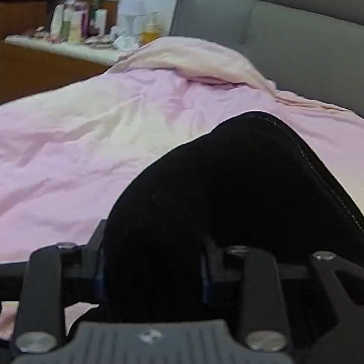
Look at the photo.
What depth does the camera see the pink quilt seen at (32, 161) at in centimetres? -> From where the picture was taken, the pink quilt seen at (32, 161) is about 54.9 centimeters away.
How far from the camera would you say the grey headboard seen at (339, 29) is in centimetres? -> The z-distance from the camera to the grey headboard seen at (339, 29) is 113.2 centimeters.
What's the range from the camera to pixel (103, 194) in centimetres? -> From the lens, pixel (103, 194) is about 50.9 centimeters away.
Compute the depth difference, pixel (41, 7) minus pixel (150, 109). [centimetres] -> Compared with pixel (150, 109), pixel (41, 7) is farther from the lens by 86.8 centimeters.
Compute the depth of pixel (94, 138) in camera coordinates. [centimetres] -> The estimated depth of pixel (94, 138) from the camera is 65.1 centimeters.
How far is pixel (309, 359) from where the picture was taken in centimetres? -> From the lens, pixel (309, 359) is about 5.7 centimeters away.
